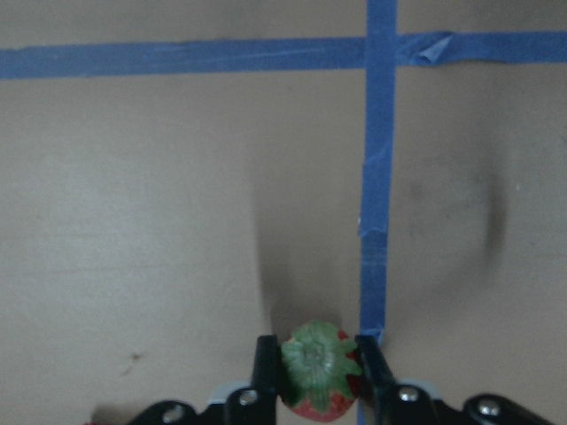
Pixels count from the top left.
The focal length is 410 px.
Check whether the distance from the camera to point (193,386) exceeds 220 mm. Format: JSON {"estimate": false}
Give the 3D distance separating point (112,195) and point (353,104). Measure in millimeters. Format: JSON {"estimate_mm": 90}
how far away is point (7,399) from the camera in this shot
Measure in millimeters. Format: JSON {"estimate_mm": 164}
Can you tell how far point (510,179) is from the camera (millimeters)? Format: JSON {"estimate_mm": 148}
How far is point (112,195) from me, looking through this camera (millimeters)? Format: JSON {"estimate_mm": 145}
i need the depth for point (539,181)
Measure in millimeters. Format: JSON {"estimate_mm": 149}
Give me the depth of point (353,104). Measure in millimeters. Format: JSON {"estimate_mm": 140}
Depth of point (481,190) from the viewer (millimeters)? Format: JSON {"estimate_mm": 149}
